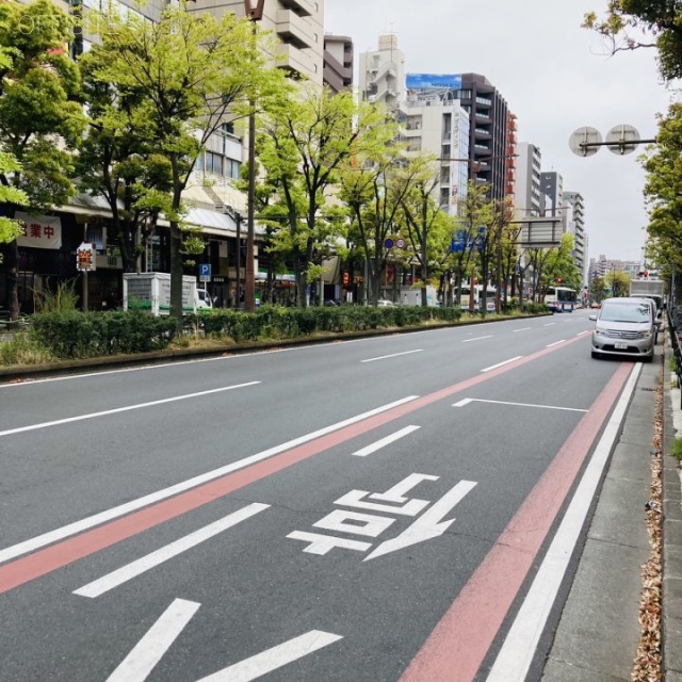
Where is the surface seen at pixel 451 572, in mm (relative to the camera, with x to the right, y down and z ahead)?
(668, 1403, 3971)

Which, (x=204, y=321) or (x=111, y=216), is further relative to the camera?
(x=111, y=216)

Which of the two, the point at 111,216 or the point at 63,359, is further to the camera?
the point at 111,216

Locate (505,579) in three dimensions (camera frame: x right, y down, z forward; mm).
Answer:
(985, 1425, 3924)

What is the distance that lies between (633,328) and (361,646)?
56.0 feet

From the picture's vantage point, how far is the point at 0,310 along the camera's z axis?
2725cm

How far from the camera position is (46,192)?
2339cm

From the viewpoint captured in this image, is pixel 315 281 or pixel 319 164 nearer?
pixel 319 164

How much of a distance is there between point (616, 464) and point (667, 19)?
17.8 ft

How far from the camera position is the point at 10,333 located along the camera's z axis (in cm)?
1377

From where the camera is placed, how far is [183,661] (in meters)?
2.94

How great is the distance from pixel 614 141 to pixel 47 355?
12772 mm

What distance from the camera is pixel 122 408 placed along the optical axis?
8.85m

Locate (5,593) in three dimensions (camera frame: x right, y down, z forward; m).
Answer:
(-1.80, 1.35, 3.51)

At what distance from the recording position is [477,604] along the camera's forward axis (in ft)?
11.8

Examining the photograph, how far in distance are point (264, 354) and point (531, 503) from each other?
12.9 metres

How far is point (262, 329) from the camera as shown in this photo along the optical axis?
1978cm

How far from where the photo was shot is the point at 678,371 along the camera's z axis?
36.0 ft

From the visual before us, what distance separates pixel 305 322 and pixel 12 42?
521 inches

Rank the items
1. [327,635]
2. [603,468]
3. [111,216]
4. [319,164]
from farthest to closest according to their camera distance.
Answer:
1. [111,216]
2. [319,164]
3. [603,468]
4. [327,635]

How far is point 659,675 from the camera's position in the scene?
2957 mm

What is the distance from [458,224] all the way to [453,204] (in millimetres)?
27611

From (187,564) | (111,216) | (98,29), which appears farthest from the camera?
(111,216)
